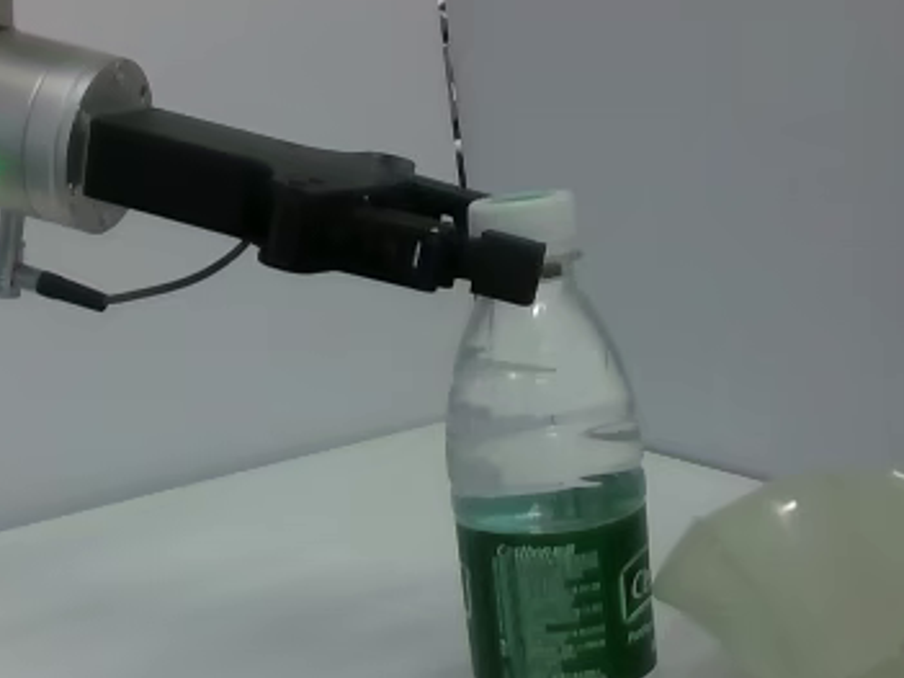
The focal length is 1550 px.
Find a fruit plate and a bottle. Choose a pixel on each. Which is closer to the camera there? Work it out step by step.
Fruit plate: pixel (817, 576), depth ~ 54.5 cm
Bottle: pixel (547, 475), depth ~ 45.3 cm
Comparison: 45.3 < 54.5
Answer: bottle
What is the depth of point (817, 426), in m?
0.727
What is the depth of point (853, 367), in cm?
69.5
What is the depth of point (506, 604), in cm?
46.8
